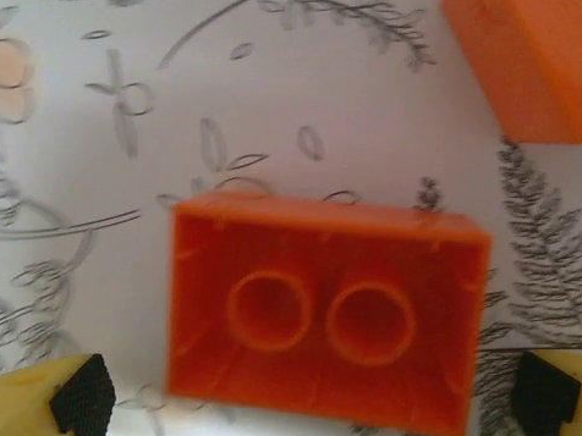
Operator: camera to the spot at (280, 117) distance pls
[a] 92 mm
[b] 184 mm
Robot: [a]
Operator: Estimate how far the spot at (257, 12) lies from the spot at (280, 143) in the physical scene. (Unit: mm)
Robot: 25 mm
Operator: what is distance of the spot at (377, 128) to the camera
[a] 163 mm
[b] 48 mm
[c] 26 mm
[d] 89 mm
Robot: [d]
